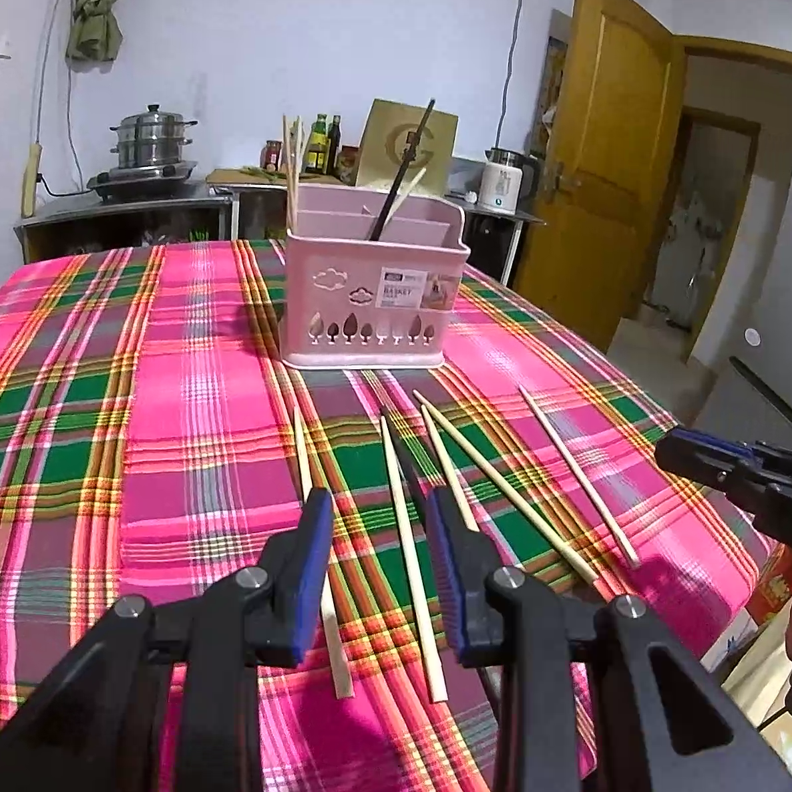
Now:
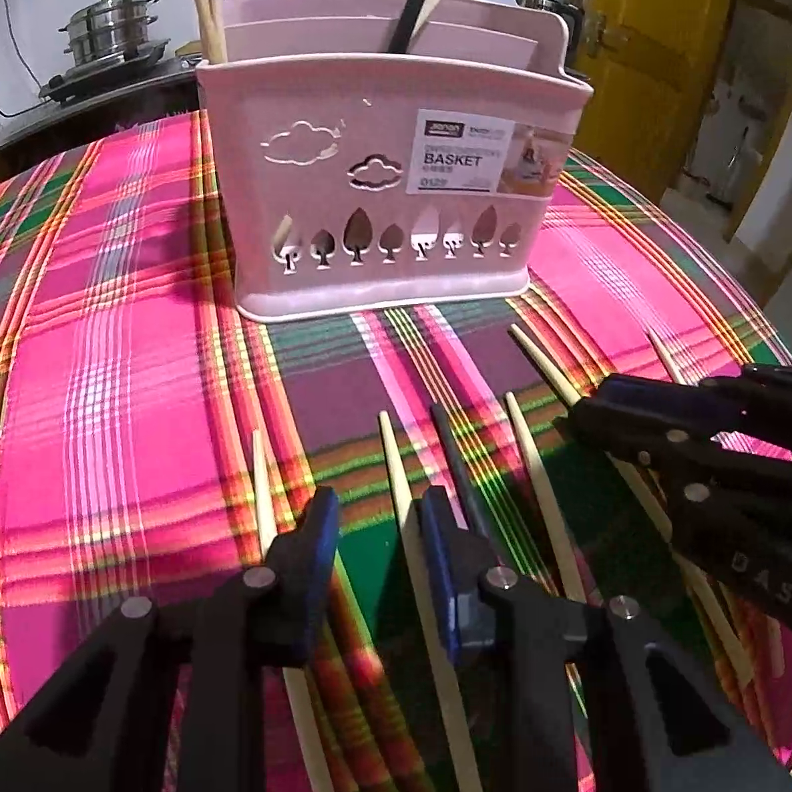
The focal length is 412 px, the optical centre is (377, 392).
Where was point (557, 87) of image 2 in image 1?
[450, 254]
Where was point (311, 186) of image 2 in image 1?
[331, 300]
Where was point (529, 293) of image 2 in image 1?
[443, 367]
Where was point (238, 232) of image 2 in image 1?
[290, 320]
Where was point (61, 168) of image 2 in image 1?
[133, 260]
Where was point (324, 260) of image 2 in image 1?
[332, 339]
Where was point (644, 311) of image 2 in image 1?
[519, 378]
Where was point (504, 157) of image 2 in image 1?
[422, 290]
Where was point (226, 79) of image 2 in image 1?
[300, 245]
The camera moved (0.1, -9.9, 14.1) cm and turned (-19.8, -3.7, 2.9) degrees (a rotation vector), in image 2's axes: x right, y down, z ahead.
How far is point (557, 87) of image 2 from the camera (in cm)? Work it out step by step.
In image 1: (450, 254)
Lens distortion: too large to triangulate
Estimated depth ≈ 10.7 cm
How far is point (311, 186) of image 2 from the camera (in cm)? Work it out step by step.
In image 1: (331, 300)
Lens distortion: too large to triangulate
Estimated depth ≈ 13.1 cm
